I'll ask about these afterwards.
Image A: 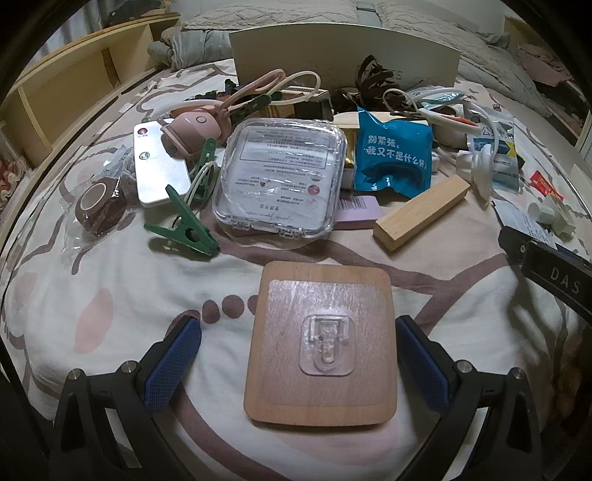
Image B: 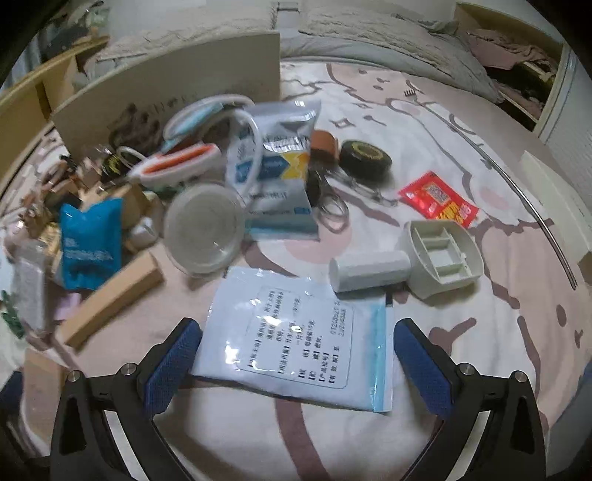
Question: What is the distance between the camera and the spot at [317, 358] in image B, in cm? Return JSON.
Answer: {"result_cm": 9.9}

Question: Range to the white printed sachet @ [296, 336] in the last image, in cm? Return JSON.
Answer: {"result_cm": 10.5}

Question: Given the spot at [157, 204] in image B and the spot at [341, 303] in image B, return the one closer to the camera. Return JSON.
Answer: {"result": "spot at [341, 303] in image B"}

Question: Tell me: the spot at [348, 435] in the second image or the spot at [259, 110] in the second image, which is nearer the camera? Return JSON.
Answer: {"result": "spot at [348, 435] in the second image"}

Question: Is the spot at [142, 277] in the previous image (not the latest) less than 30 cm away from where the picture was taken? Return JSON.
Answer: {"result": true}

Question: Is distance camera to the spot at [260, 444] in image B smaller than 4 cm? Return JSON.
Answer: {"result": false}

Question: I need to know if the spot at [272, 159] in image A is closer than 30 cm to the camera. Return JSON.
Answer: {"result": true}

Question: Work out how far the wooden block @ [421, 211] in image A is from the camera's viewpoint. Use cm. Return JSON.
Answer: {"result_cm": 12.4}

